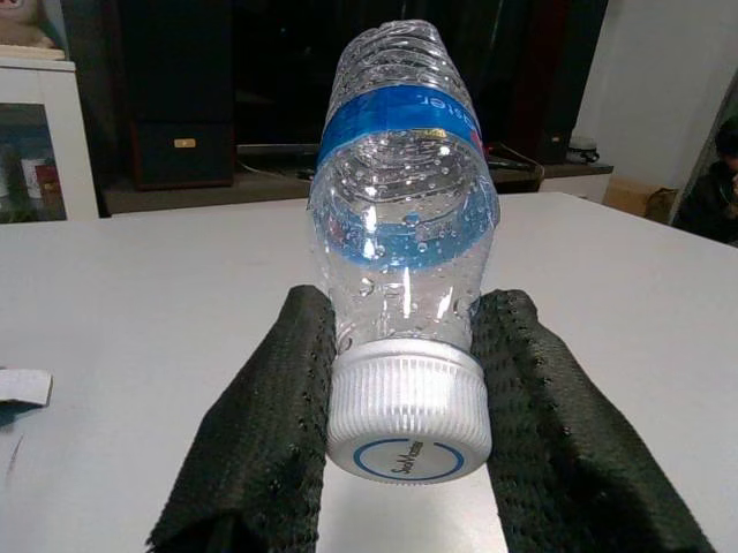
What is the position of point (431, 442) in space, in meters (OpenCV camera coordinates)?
(0.010, 0.029, 0.077)

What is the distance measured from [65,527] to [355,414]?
21.5 centimetres

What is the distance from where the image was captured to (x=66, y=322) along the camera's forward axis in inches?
14.18

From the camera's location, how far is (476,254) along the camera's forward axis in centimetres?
11.3

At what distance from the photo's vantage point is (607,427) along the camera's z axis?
0.203 feet

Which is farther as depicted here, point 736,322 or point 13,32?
point 13,32

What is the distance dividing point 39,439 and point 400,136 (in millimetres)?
267

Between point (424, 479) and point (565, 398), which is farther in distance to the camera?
point (424, 479)

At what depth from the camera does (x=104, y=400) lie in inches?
11.24

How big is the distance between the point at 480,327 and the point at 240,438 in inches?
2.17

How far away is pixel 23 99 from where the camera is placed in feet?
2.89

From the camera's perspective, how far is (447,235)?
0.11m

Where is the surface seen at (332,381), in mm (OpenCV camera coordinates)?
(-7, 20, 85)

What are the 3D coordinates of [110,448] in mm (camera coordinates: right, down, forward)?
(-144, 98, 253)

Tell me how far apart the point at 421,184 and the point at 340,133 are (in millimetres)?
28

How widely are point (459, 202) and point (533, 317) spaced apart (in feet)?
0.13

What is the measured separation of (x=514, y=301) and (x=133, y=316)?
1.181 ft

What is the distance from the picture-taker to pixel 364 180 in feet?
0.38

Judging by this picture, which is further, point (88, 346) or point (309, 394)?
point (88, 346)

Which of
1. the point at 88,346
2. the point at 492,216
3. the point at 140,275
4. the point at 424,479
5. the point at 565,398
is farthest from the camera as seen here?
the point at 140,275

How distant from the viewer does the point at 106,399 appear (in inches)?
11.29

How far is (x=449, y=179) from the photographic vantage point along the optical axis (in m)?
0.12

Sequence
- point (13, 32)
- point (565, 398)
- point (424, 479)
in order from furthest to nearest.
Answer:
point (13, 32) > point (424, 479) > point (565, 398)
